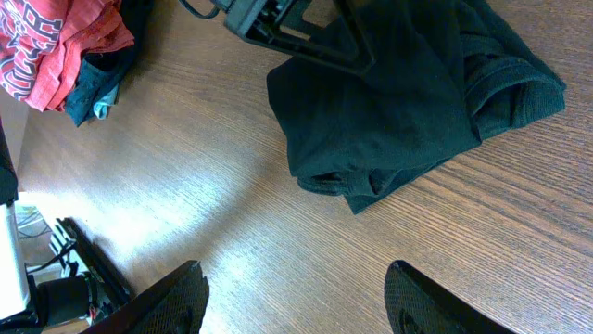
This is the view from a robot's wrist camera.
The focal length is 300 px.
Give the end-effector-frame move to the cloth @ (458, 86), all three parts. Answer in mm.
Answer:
105 mm to the right / 38 mm up / 124 mm forward
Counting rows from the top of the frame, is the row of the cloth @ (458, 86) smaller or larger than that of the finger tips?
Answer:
smaller
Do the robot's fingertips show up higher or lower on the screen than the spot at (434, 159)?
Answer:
lower
